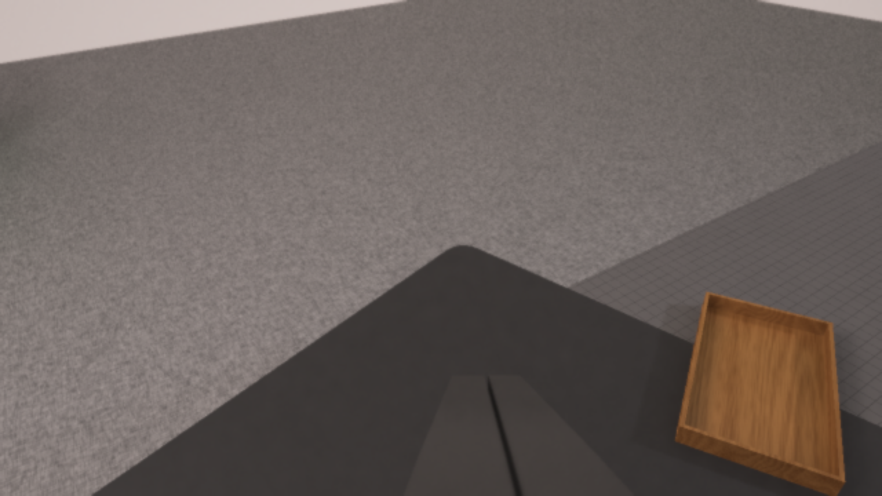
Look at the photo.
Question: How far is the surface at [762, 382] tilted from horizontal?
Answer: about 0°

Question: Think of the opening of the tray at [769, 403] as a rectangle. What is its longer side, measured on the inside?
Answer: about 11.9 centimetres

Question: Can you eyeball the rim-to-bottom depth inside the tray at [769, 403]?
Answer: about 1.0 centimetres

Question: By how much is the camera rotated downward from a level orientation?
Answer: about 34°

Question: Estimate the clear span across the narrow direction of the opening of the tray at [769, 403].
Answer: about 7.0 centimetres

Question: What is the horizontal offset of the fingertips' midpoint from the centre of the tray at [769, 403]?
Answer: about 22.5 centimetres

